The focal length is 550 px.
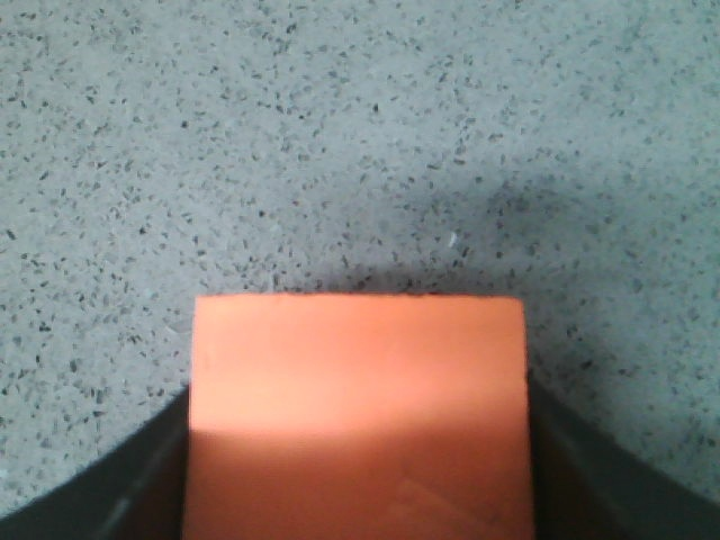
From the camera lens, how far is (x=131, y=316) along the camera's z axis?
0.159 meters

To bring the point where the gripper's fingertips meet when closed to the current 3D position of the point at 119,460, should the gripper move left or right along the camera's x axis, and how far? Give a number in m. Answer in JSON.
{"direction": "left", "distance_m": 0.036}

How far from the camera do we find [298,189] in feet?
0.559

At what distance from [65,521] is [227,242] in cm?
10.7

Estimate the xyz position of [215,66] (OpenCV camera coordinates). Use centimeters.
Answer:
(-4.6, -6.2, 18.1)

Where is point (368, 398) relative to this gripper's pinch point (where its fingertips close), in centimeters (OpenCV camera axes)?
(-0.1, -0.8, -2.2)

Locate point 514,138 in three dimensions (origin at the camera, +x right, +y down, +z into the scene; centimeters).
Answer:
(5.0, -3.7, 17.6)

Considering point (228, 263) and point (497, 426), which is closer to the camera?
point (497, 426)

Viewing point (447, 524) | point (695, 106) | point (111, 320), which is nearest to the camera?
point (447, 524)

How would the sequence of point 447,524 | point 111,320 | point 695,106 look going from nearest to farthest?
point 447,524, point 111,320, point 695,106

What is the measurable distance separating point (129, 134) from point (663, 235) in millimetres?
166

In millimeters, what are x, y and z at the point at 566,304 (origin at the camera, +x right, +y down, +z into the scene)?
(61, 14, 163)

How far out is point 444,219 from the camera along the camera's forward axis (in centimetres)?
16.9

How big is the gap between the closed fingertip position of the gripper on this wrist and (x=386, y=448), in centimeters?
2.4

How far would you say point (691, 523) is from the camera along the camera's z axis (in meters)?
0.062

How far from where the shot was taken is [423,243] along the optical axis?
16.7cm

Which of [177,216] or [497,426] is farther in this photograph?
[177,216]

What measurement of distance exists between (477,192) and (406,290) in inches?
1.51

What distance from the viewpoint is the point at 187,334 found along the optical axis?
0.158 meters

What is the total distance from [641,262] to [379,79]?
9.9cm

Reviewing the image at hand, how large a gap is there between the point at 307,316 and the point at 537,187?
0.339 ft

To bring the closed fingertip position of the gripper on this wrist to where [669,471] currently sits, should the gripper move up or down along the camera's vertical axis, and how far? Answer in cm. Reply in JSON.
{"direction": "down", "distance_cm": 2.6}

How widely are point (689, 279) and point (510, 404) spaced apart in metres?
0.101

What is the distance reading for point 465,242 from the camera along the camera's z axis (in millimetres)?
167

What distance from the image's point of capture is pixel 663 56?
18.5 centimetres

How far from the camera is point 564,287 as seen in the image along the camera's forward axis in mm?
164

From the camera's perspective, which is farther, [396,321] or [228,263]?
[228,263]
